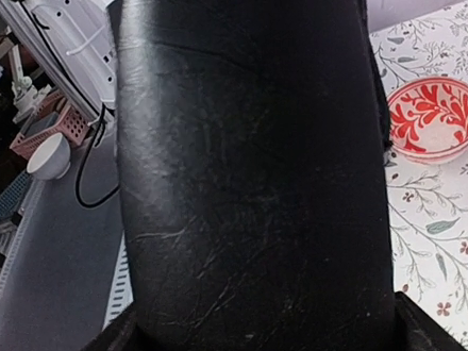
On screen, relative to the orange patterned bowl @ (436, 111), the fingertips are lower.
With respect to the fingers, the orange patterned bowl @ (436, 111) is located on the right.
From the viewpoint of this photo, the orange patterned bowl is 39.2 cm away.
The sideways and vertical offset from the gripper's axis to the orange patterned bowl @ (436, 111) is 20.1 cm right and 6.0 cm down.
